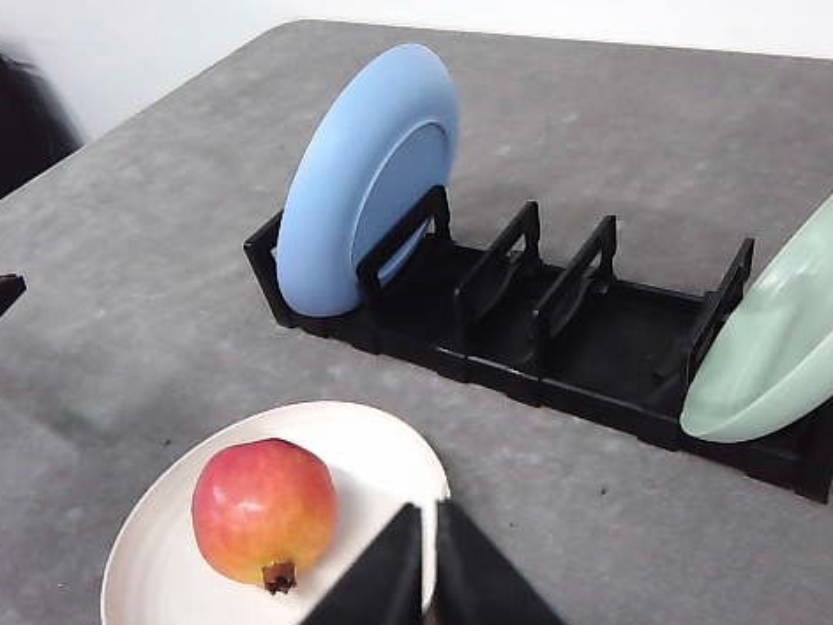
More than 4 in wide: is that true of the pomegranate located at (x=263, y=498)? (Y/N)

N

